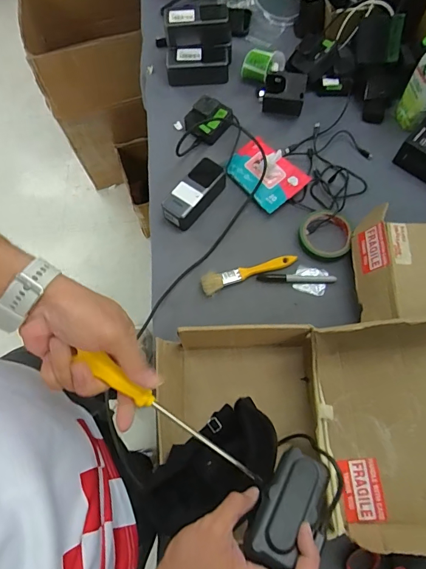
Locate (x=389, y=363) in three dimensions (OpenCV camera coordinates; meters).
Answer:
(0.234, 0.105, 0.506)

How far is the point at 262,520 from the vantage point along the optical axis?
0.346 meters

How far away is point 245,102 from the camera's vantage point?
2.659 ft

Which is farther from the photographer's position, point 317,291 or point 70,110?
point 70,110

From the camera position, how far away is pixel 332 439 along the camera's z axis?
513 millimetres

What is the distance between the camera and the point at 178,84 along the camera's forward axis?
82.1 cm

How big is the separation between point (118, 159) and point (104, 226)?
0.921ft

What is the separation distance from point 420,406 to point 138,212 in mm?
1067

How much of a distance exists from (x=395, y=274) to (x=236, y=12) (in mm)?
744

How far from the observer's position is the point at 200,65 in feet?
2.607

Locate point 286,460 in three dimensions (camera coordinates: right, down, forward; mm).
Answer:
(74, 177, 383)

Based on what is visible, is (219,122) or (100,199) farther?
(100,199)

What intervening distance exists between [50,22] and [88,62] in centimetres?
43.1

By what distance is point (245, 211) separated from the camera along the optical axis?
2.330 ft

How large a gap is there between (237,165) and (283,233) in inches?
6.45

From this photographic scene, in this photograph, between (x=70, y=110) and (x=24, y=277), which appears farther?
(x=70, y=110)

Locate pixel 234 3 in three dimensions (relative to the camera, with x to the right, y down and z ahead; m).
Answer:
(0.052, -0.670, 0.909)

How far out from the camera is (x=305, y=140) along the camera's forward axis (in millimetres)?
763

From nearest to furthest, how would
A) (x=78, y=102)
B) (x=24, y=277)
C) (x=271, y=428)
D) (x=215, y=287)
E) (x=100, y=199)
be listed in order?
(x=24, y=277), (x=271, y=428), (x=215, y=287), (x=78, y=102), (x=100, y=199)

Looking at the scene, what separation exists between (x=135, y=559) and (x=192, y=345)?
11.06 inches

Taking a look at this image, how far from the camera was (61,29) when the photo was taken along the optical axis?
4.566ft

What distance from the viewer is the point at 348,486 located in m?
0.498

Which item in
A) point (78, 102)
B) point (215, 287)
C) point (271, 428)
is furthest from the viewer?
point (78, 102)
